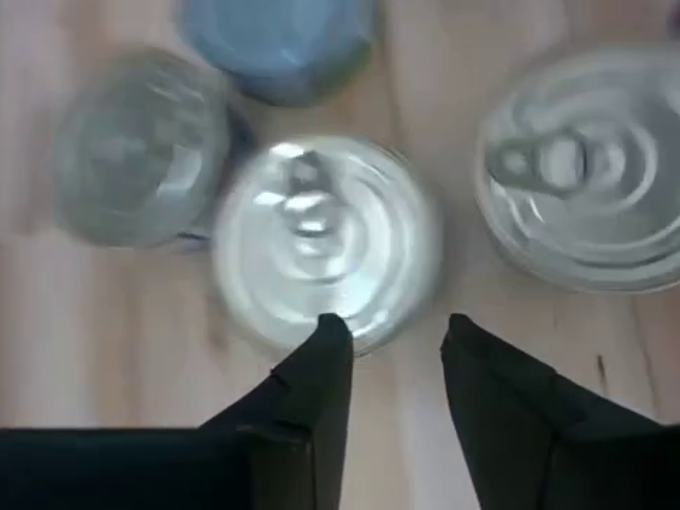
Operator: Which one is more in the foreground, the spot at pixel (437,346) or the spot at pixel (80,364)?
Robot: the spot at pixel (437,346)
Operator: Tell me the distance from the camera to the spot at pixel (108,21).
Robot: 0.257 m
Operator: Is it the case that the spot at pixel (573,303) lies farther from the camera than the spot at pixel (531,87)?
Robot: yes
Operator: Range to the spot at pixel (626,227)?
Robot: 0.141 m
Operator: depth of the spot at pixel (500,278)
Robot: 0.187 m
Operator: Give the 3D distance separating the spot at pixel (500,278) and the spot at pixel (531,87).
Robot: 0.075 m
